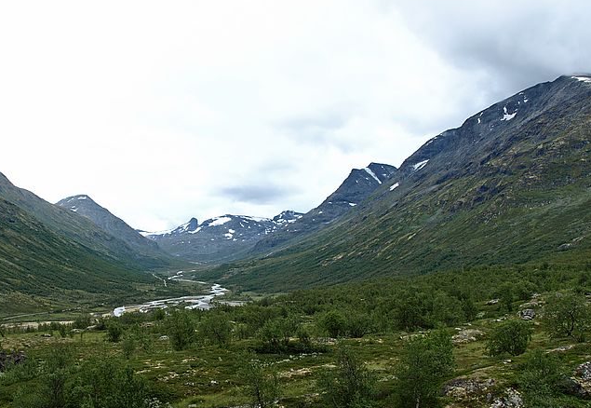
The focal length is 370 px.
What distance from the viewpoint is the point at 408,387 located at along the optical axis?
32.8 m

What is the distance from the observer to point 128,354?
7231 cm

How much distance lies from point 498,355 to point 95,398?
172 feet

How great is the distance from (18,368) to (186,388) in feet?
107

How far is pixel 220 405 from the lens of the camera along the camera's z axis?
137ft

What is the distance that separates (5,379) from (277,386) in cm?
4554

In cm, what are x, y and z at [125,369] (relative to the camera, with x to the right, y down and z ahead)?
(-2146, 2066, 4293)

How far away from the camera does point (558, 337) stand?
62643 mm

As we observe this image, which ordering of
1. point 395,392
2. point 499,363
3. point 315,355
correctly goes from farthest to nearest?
point 315,355
point 499,363
point 395,392

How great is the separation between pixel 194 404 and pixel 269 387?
11408mm

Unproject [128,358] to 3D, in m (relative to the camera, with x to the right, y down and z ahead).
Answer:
(-32.21, 29.56, 66.07)

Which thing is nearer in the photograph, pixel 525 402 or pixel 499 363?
pixel 525 402

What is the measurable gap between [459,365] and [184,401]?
36853mm

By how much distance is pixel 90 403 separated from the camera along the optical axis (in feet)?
115

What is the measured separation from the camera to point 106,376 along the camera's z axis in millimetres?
39918

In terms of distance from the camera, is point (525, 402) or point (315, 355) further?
point (315, 355)

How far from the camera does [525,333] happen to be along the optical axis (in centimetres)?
5448

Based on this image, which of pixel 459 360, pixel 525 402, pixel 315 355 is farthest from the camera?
pixel 315 355

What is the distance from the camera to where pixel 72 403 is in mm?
39210

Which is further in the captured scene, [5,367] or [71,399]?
[5,367]

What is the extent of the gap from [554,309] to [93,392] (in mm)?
69098

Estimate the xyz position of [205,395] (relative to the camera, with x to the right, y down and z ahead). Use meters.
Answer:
(-12.54, 26.17, 47.77)

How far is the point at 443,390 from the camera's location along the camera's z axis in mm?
35334
